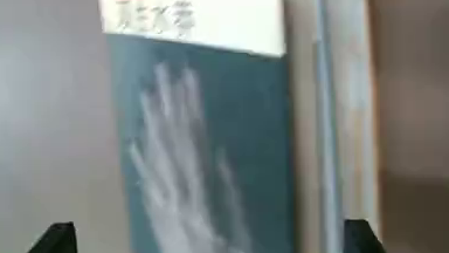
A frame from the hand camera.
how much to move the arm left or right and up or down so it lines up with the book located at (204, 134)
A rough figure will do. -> Left 8 millimetres, up 15 millimetres
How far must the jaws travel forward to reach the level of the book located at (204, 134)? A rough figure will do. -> Roughly 61 millimetres
